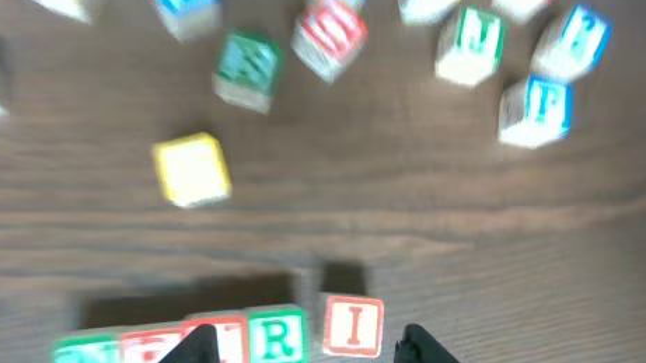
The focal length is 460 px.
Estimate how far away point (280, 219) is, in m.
0.271
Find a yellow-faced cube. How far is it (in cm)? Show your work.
Position in the image: (191, 166)
Edges: (159, 179), (225, 163)
Span in the image = sqrt((225 - 159)^2 + (179 - 163)^2) = 68 px
Real span: about 3.4 cm
Distance = focal length * real span / span in the image = 460 * 3.4 / 68 = 23.0 cm
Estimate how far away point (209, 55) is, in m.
0.279
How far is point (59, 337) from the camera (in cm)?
24.2
